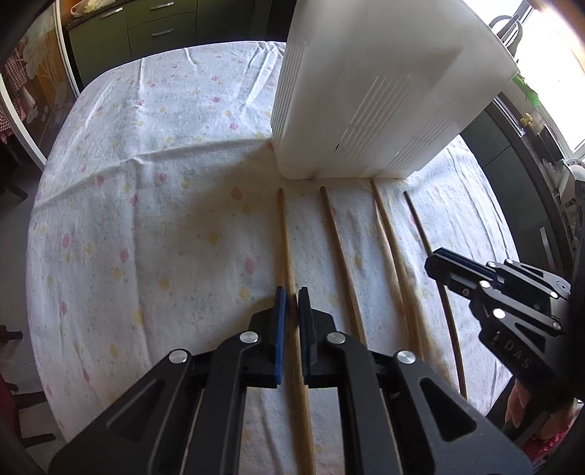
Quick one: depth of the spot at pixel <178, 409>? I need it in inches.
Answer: 1.8 in
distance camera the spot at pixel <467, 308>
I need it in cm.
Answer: 16.0 cm
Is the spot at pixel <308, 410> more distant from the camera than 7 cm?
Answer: yep
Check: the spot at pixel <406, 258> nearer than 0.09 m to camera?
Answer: nope
